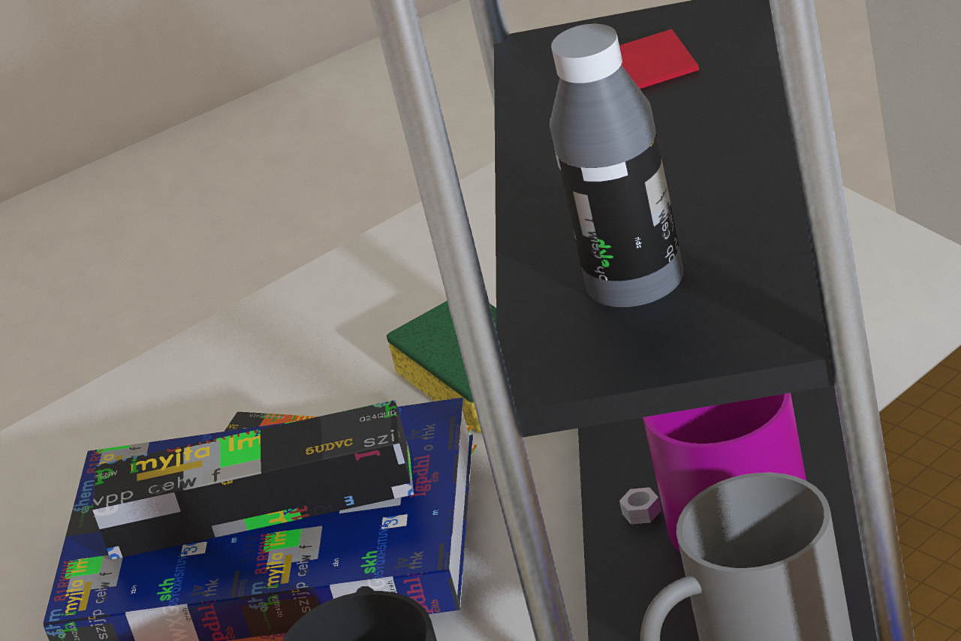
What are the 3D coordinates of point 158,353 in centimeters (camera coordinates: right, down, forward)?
(-21.3, 2.2, 185.1)

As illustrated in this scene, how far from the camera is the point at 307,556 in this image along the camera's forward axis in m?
1.567

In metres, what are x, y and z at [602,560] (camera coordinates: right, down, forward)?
(0.068, 0.133, 1.556)

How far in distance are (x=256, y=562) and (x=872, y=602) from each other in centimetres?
39.8

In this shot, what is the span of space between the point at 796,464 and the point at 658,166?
289 mm

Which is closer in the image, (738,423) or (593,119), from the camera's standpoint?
(593,119)

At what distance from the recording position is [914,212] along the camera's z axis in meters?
2.212

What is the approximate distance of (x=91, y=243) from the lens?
11.991ft

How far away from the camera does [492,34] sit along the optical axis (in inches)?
60.87

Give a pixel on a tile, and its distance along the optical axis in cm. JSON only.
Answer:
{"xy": [656, 58], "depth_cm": 149.2}

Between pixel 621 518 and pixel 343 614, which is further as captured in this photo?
pixel 621 518

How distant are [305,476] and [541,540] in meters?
0.309

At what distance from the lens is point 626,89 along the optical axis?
4.145 feet

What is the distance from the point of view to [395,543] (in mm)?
1560

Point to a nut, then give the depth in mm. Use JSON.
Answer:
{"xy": [640, 505], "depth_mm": 1588}

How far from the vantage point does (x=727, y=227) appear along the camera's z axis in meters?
1.350

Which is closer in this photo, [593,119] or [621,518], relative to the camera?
[593,119]

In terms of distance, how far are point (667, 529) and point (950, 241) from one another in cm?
32.5

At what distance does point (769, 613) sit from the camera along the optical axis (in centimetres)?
138.9
